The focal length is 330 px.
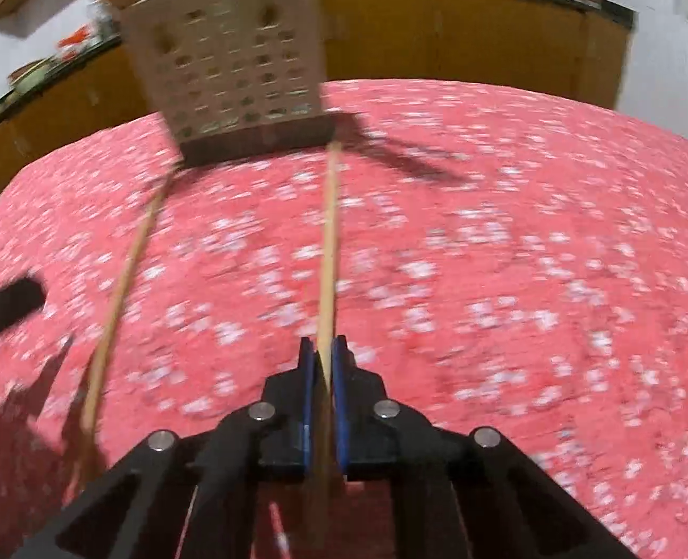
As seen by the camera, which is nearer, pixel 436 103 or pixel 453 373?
pixel 453 373

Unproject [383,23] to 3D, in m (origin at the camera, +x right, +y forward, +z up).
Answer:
(0.173, 0.978, 0.993)

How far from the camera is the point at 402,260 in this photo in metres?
0.160

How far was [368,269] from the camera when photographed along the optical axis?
159mm

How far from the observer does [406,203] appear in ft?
0.611

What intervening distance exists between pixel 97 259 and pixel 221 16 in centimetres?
18.3

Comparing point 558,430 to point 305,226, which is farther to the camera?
point 305,226

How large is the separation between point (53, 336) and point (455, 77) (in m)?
1.533

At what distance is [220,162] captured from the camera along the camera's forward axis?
9.20 inches

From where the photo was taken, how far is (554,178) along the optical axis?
0.649 feet

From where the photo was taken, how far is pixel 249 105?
20.2cm

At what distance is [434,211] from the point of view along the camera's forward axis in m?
0.181

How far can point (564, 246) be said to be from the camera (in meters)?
0.158

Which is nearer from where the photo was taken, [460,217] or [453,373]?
[453,373]

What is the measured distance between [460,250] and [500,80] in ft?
4.881

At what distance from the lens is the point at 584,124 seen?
0.259 meters

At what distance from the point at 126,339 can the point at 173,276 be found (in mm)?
45

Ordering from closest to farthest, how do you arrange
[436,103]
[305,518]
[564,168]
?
[305,518]
[564,168]
[436,103]

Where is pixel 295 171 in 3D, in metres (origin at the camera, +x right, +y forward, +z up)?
(-0.033, 0.215, 0.074)

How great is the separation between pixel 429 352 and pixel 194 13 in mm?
232

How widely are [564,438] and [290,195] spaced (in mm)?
198

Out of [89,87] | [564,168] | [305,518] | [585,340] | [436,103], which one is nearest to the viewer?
[305,518]

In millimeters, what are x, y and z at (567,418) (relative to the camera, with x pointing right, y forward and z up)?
(96, 105, -59)
